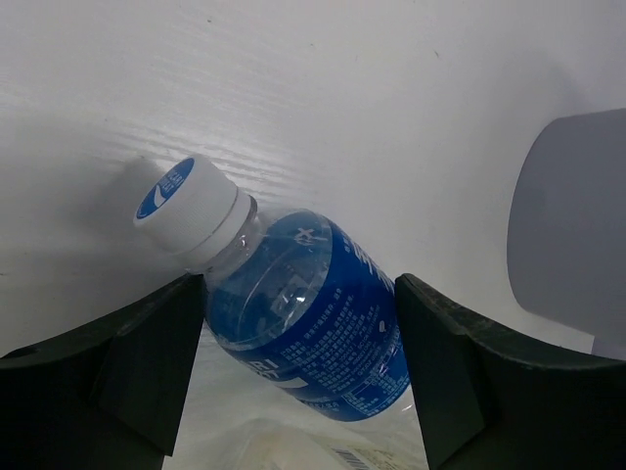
How far from the camera would you say pixel <418, 120> is in m? Answer: Roughly 0.219 m.
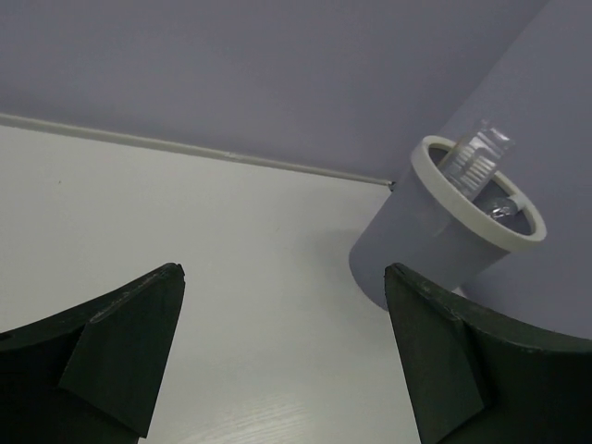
How far from the camera would you say pixel <277, 265> is in m? Answer: Roughly 0.633 m.
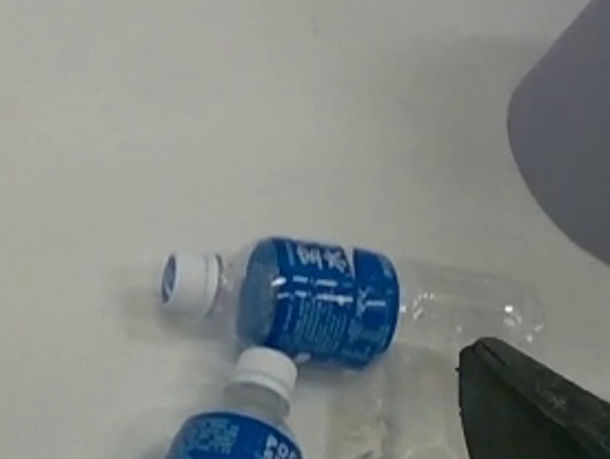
How far from the camera would you say pixel <469, 302> is in m? Answer: Roughly 0.531 m.
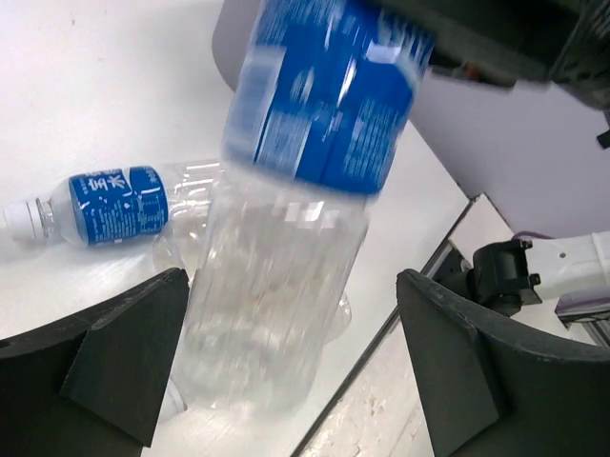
How far from the camera would you say pixel <126, 304> is in m? Answer: Roughly 0.103 m.
